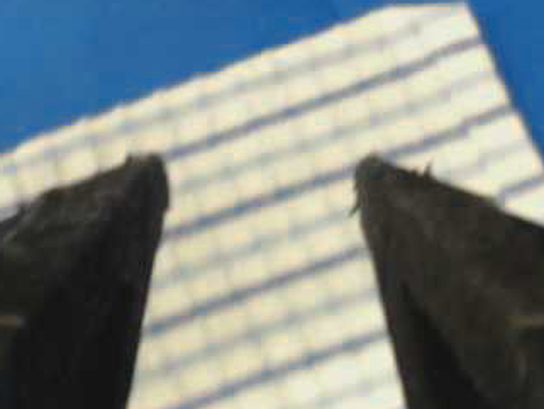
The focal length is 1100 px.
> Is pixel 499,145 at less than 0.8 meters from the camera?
Yes.
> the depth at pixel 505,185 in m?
0.361 meters.
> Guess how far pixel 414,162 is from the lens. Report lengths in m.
0.364 meters.
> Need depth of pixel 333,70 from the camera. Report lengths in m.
0.378 meters.
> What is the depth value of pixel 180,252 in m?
0.351 meters.
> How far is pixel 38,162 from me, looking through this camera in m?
0.365 meters.
